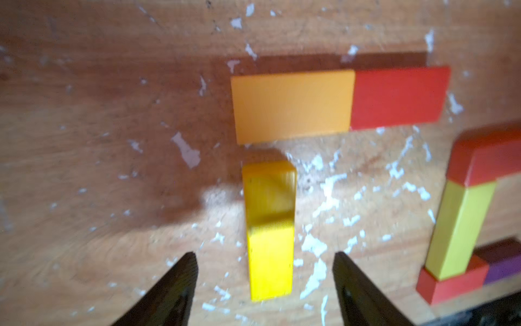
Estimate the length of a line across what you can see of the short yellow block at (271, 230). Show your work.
Physical size ≈ 2.9 cm
Opposite edges: (246, 232), (294, 229)
Apparent size = sqrt((294 - 246)^2 + (232 - 229)^2) = 48 px
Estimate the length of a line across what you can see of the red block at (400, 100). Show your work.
Physical size ≈ 2.9 cm
Opposite edges: (398, 68), (402, 125)
Apparent size = sqrt((402 - 398)^2 + (125 - 68)^2) = 57 px
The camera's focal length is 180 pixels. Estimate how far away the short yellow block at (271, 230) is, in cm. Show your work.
Depth = focal length * physical size / apparent size = 180 * 2.9 / 48 = 10.9 cm
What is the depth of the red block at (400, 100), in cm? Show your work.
Depth = focal length * physical size / apparent size = 180 * 2.9 / 57 = 9.2 cm
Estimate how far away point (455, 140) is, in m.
0.14
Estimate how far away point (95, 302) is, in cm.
11.5
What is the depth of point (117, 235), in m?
0.10
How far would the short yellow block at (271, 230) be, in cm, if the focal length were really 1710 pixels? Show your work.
Depth = focal length * physical size / apparent size = 1710 * 2.9 / 48 = 103.3 cm
